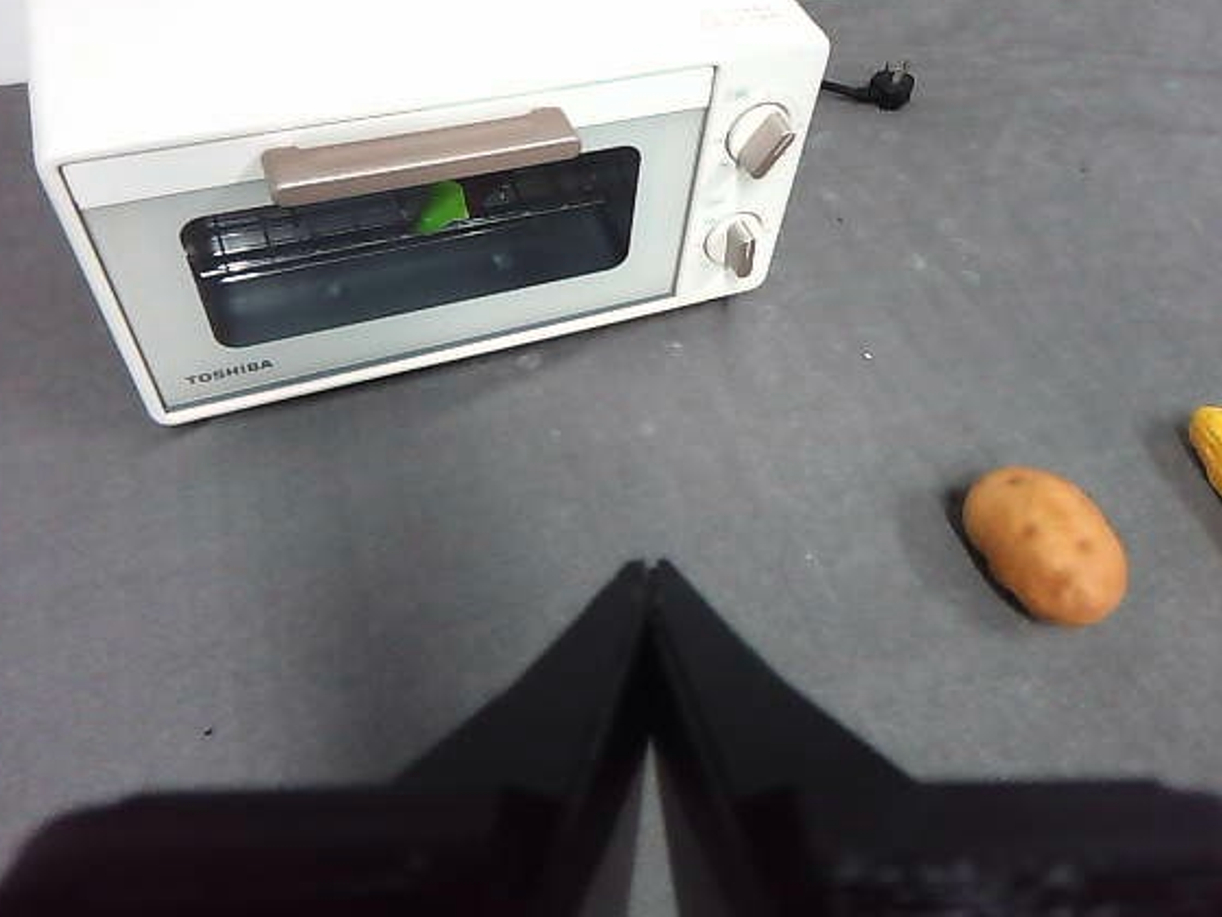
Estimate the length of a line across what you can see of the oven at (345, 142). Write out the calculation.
Physical size ≈ 35.7 cm
Opposite edges: (37, 171), (817, 100)
Apparent size = sqrt((817 - 37)^2 + (171 - 100)^2) = 783 px
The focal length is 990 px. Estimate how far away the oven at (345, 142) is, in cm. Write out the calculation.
Distance = focal length * physical size / apparent size = 990 * 35.7 / 783 = 45.1 cm
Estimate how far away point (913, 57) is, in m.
0.874
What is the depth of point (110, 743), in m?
0.450
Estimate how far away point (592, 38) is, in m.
0.474
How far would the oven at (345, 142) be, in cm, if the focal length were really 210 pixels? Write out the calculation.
Distance = focal length * physical size / apparent size = 210 * 35.7 / 783 = 9.6 cm
